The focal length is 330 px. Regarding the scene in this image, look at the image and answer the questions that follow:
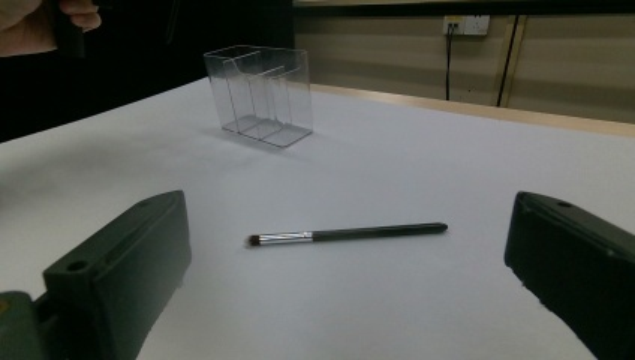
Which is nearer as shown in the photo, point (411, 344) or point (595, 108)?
point (411, 344)

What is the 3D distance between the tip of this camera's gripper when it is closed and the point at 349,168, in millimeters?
225

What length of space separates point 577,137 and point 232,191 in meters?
0.37

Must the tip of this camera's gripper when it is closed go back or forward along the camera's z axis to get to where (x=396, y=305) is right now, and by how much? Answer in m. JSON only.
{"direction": "forward", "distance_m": 0.083}

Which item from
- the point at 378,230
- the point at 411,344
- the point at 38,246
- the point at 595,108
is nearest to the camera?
the point at 411,344

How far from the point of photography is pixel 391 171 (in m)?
0.32

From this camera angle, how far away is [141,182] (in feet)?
1.13

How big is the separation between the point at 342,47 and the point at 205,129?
1348 millimetres

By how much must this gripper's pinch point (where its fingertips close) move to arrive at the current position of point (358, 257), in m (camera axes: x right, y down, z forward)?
(0.021, 0.048, 0.118)

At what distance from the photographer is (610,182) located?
0.28 meters

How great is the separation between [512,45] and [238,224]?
4.639 ft

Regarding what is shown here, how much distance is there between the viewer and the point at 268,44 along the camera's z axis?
4.306 ft

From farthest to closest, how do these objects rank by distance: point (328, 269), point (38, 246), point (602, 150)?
point (602, 150) → point (38, 246) → point (328, 269)

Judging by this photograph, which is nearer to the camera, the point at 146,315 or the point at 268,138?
the point at 146,315

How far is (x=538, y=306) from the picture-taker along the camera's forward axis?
0.610 ft

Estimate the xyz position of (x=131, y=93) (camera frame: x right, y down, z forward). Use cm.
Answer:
(-54.4, -25.1, 94.7)

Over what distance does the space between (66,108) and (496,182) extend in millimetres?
995

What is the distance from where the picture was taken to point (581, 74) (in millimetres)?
1198

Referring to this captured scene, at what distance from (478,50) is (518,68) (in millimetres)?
173

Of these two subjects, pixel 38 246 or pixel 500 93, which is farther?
pixel 500 93

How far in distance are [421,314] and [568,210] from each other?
133mm

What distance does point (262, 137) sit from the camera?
0.40 m

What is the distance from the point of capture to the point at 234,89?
0.39 m

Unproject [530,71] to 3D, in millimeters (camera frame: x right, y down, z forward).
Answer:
(848, -429, 1281)

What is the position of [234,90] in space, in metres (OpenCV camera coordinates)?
(-0.099, -0.107, 0.392)

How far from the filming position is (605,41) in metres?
1.12

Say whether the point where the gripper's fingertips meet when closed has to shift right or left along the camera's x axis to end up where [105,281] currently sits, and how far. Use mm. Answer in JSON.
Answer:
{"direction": "left", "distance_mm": 46}
